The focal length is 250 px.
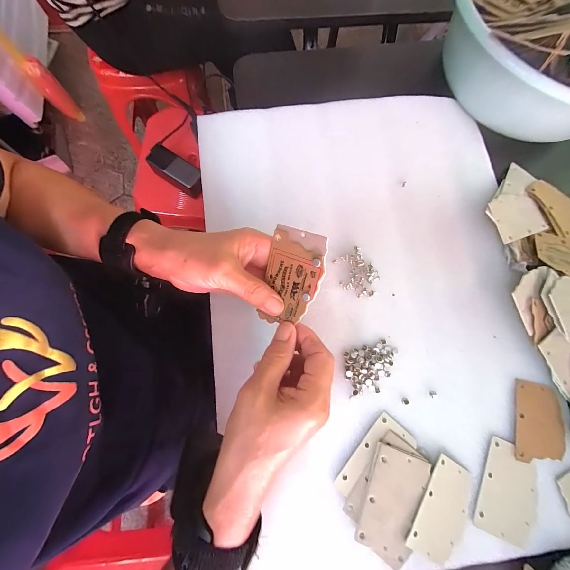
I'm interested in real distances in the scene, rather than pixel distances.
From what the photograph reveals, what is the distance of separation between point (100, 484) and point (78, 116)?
1.557 meters

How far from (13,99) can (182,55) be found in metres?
0.843

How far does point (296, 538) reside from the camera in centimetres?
23.5

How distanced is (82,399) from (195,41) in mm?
843

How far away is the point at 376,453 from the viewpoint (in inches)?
9.73

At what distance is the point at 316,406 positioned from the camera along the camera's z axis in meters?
0.181

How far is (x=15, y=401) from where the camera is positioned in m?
0.159

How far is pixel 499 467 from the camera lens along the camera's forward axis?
0.839 feet

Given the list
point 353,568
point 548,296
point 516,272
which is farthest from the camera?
point 516,272

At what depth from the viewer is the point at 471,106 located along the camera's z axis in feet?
1.117

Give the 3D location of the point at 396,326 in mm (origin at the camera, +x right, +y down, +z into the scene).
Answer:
(125, 46, 284)

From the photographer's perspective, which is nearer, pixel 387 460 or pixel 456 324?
pixel 387 460

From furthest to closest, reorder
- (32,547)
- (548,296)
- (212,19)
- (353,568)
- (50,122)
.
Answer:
(50,122) > (212,19) > (548,296) > (353,568) > (32,547)

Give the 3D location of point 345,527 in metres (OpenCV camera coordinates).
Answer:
(0.056, 0.226, 0.237)

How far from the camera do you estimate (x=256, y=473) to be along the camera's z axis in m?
0.171

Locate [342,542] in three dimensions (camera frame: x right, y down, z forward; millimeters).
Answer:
(53, 238, 235)

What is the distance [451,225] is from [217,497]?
1.172 ft

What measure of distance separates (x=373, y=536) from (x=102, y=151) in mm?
1591

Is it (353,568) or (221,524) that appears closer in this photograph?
(221,524)

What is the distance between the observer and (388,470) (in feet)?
0.800

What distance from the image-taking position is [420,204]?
1.028ft

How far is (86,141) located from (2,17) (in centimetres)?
71.5

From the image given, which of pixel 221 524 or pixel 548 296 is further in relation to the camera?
pixel 548 296
